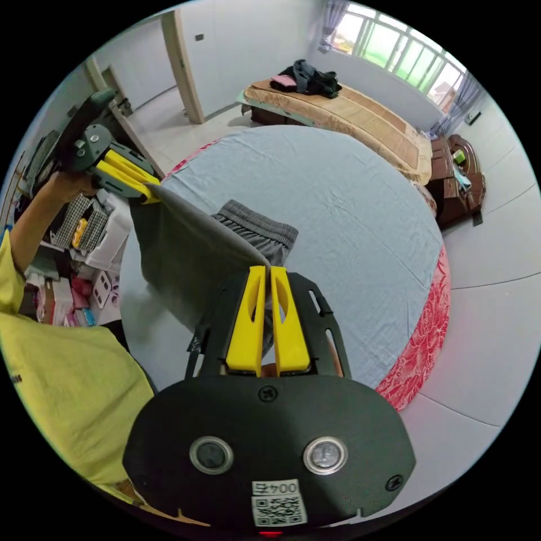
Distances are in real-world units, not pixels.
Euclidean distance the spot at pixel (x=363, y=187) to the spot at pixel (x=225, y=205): 42.6 cm
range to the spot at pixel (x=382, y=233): 38.7 cm
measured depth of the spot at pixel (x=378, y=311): 35.5 cm
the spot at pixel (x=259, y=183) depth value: 39.3 cm
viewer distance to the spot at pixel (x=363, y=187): 40.8 cm
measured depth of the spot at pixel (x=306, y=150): 42.1 cm
